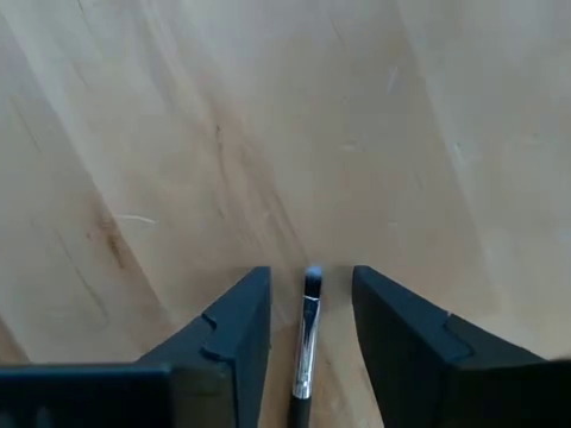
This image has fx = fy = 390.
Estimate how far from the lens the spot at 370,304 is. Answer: 3.5 in.
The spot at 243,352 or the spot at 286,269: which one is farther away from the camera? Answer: The spot at 286,269.
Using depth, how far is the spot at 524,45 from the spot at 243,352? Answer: 3.7 in.
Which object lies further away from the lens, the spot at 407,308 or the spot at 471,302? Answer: The spot at 471,302.
